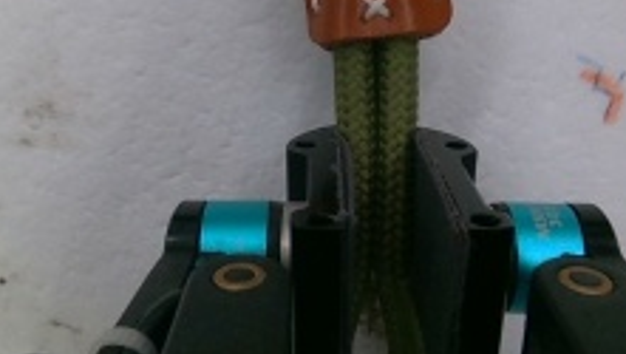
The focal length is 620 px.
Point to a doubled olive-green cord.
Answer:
(378,114)

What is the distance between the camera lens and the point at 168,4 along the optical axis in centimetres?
11.6

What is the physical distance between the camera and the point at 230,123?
11.8cm

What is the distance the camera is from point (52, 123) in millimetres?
119

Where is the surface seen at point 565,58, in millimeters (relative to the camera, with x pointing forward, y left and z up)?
(113, -47, 22)

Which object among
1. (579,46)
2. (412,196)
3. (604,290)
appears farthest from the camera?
(579,46)

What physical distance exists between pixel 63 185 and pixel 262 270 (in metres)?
0.069

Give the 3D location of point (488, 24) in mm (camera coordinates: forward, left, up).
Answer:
(113, -33, 29)

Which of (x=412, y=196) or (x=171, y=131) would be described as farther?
(x=171, y=131)

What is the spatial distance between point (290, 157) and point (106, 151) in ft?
0.159

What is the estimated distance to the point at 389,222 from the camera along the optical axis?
9.1cm

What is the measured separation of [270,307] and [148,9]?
75 mm

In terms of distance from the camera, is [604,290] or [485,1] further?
[485,1]

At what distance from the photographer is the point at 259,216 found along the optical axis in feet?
0.252

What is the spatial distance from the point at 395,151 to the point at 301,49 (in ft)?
0.119

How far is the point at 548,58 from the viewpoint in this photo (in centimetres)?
11.3

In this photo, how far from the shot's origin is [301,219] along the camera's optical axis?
0.073 meters

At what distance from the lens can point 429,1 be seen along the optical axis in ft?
0.276
